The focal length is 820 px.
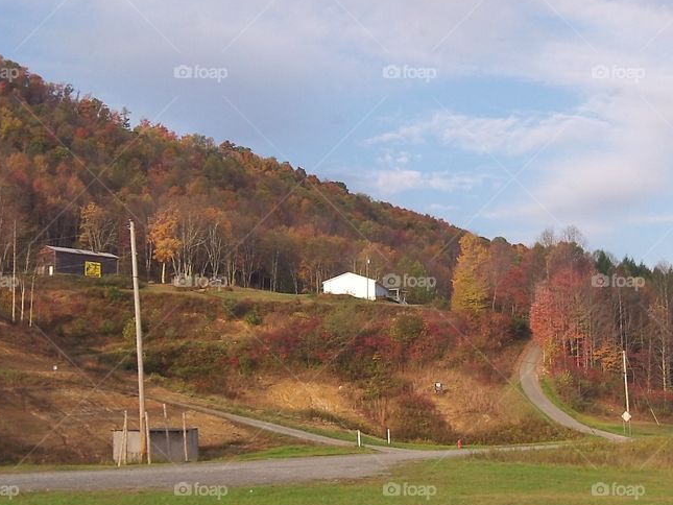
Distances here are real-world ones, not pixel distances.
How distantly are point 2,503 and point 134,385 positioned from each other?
46.1 meters

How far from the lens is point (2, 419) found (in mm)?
44843

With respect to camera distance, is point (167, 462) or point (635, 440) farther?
point (635, 440)

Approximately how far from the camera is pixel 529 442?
5858cm

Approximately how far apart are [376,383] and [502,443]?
65.7 feet

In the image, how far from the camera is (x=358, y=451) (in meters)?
40.0

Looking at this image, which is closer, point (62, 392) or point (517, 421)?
point (62, 392)

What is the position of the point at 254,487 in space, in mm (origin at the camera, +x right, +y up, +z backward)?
(-1961, -5636, -19784)

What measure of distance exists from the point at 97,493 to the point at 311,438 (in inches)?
1127

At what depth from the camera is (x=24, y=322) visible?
74.5 meters

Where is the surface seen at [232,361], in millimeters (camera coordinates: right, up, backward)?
(-9282, -9759, -74016)

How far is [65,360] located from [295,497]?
168 feet

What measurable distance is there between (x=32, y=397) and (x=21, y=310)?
28.0 meters

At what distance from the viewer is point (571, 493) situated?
19017mm

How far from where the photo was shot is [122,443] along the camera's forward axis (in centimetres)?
3234

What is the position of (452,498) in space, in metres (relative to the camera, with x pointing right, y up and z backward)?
(2.48, -5.25, -17.38)

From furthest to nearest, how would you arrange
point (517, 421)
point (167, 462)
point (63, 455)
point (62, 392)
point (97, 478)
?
point (517, 421)
point (62, 392)
point (63, 455)
point (167, 462)
point (97, 478)

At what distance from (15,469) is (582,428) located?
46.9m

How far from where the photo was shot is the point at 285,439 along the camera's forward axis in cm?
4409

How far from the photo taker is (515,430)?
6318 centimetres

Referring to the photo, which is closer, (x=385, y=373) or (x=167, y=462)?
(x=167, y=462)

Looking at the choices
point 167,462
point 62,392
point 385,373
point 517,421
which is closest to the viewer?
point 167,462

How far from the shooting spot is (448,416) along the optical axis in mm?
69917
